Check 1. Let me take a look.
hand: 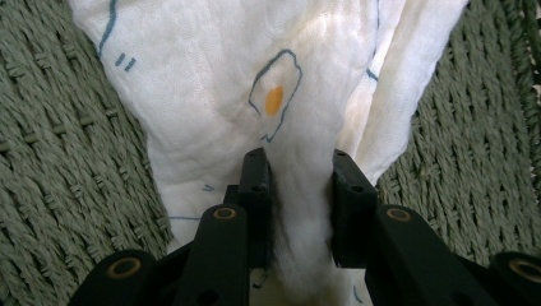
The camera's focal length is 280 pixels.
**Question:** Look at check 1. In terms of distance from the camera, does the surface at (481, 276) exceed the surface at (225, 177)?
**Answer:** no

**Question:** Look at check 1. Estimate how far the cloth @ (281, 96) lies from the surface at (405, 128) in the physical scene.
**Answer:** 49 millimeters

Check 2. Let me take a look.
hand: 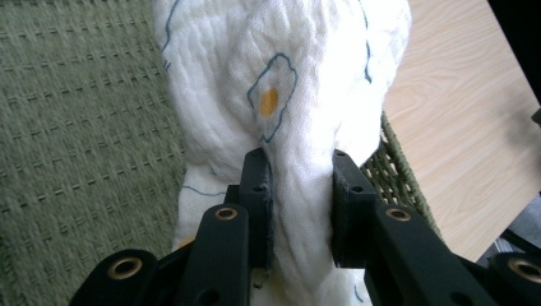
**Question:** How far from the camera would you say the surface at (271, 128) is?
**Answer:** 92 millimeters

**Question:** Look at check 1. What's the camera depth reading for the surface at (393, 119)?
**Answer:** 100 millimeters

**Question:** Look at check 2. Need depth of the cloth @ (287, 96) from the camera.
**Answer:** 89 millimeters

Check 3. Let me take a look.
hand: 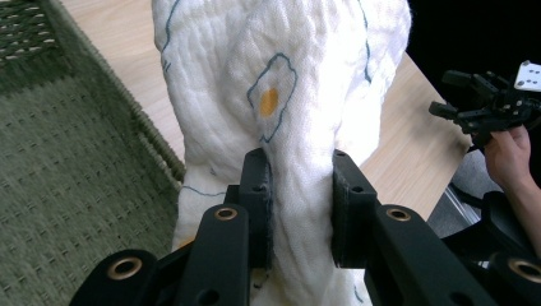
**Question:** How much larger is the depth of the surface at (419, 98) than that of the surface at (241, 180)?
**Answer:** 459 millimeters

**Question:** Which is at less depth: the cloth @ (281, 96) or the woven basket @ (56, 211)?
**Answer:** the cloth

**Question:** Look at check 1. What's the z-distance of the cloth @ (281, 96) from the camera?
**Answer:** 90 millimeters

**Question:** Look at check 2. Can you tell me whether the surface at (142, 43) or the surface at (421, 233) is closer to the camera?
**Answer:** the surface at (421, 233)

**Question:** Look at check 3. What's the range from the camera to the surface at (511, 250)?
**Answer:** 506 millimeters

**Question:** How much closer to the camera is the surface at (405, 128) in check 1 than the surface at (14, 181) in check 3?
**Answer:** 137 millimeters

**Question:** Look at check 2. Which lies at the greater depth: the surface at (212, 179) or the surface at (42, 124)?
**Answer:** the surface at (42, 124)

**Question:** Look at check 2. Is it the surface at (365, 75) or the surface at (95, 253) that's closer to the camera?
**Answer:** the surface at (365, 75)

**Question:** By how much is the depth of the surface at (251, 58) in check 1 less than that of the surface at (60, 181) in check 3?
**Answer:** 160 millimeters

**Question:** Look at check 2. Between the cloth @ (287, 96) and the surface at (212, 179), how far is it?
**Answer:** 53 millimeters

